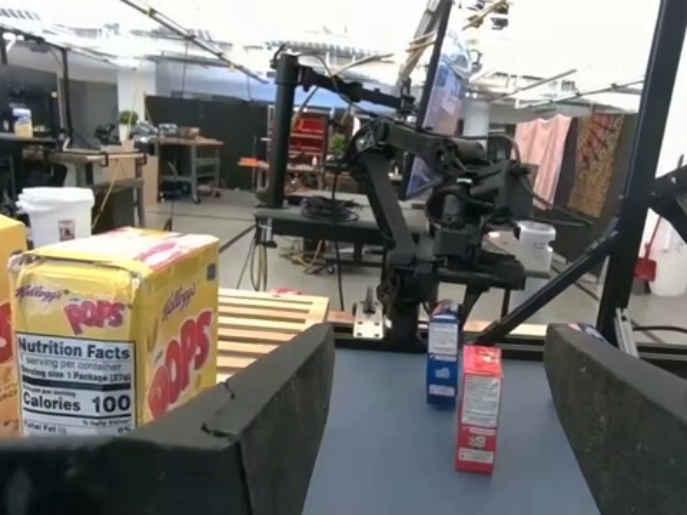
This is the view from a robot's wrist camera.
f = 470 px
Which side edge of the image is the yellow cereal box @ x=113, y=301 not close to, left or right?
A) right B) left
A
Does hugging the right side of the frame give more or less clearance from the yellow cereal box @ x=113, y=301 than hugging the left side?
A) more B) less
A
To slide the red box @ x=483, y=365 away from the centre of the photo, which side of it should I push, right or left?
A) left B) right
A
